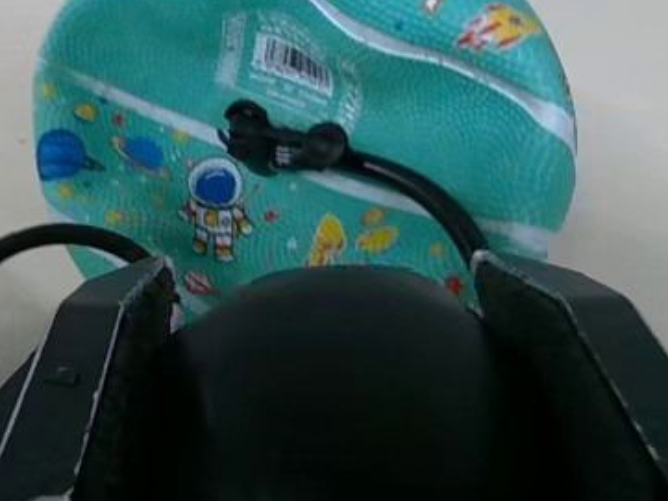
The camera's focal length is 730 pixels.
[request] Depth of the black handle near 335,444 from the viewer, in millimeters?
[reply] About 69 mm
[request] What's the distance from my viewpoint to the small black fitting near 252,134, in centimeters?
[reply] About 22.8 cm
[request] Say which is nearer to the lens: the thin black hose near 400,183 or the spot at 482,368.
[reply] The spot at 482,368
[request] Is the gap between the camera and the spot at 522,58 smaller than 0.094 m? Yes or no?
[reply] No
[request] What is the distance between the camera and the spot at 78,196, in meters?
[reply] About 0.238 m
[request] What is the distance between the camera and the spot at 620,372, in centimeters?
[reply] About 6.7 cm
